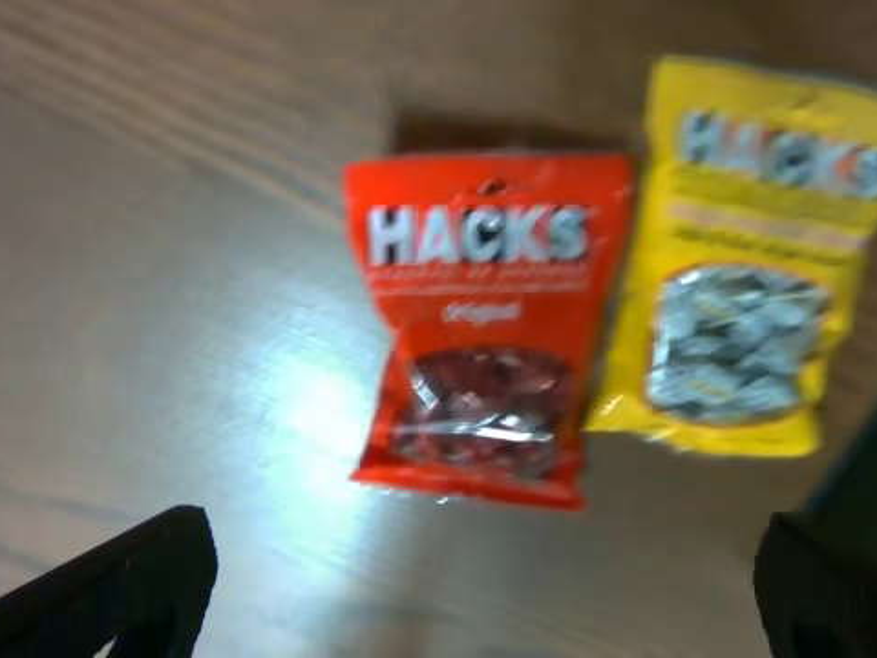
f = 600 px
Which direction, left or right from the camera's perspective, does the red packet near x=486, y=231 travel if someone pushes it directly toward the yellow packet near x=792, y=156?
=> right
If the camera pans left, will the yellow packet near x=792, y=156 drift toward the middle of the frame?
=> no
